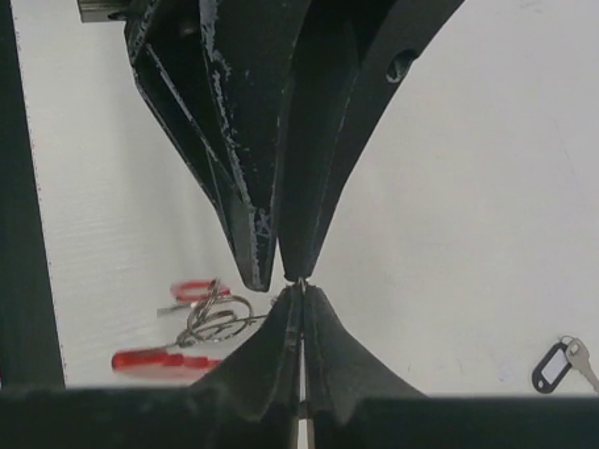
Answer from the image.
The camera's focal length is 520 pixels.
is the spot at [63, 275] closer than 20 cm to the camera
no
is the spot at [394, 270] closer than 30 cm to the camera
no
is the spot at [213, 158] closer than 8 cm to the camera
no
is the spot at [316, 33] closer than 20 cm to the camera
yes
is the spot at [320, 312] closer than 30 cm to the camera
yes
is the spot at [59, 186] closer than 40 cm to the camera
yes
